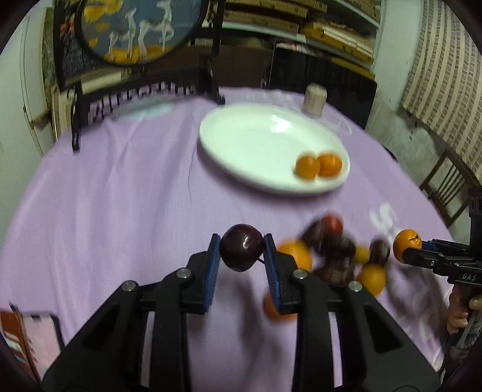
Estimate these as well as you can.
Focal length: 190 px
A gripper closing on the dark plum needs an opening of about 3.0 centimeters.
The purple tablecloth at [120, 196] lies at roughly 20.0 centimeters from the camera.
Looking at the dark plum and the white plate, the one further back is the white plate.
